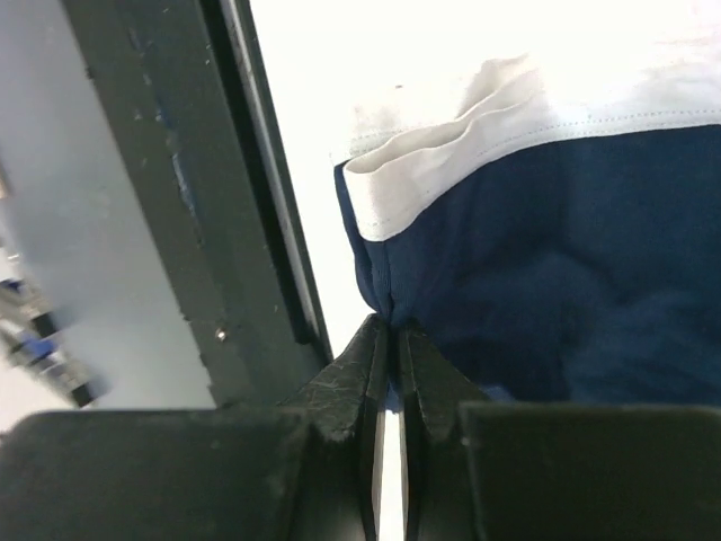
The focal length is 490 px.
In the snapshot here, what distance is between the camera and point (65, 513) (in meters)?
0.031

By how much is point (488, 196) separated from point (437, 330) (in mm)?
42

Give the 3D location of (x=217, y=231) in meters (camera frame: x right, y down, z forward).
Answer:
(-0.087, -0.024, 0.310)

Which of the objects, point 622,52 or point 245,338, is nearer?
point 622,52

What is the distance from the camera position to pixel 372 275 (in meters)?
0.131

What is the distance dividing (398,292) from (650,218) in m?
0.074

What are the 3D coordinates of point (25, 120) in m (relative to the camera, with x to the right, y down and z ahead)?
(-0.281, -0.127, 0.433)

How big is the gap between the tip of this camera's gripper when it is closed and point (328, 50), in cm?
11.9

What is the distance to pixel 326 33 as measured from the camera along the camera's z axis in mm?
195

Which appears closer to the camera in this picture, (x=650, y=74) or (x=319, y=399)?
(x=319, y=399)

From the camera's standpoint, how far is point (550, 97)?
134 mm

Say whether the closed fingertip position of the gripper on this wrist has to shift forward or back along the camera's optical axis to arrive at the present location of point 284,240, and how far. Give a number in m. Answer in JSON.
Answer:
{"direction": "forward", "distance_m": 0.132}

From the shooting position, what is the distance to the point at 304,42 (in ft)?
0.667

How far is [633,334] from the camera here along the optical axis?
14.2 centimetres

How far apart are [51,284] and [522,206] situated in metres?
0.629

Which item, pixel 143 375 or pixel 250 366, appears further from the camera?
pixel 143 375

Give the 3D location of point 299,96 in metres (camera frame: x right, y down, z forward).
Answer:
(-0.026, -0.077, 0.218)

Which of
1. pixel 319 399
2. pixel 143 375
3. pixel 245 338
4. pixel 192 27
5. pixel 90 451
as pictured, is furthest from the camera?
pixel 143 375

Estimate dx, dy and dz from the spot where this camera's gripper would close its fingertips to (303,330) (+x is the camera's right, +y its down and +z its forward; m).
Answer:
(-0.044, 0.019, 0.157)

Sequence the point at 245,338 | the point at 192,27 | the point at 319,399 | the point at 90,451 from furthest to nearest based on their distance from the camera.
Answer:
the point at 245,338
the point at 192,27
the point at 319,399
the point at 90,451

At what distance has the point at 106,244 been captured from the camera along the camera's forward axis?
438mm

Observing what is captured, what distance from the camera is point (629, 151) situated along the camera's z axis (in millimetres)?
128

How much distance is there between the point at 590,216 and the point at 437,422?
96mm

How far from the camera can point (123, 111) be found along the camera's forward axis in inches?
12.52

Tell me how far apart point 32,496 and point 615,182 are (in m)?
0.142

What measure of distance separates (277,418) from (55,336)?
2.599 ft

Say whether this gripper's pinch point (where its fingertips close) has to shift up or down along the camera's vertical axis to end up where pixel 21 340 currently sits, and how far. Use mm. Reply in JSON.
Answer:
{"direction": "down", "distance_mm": 94}
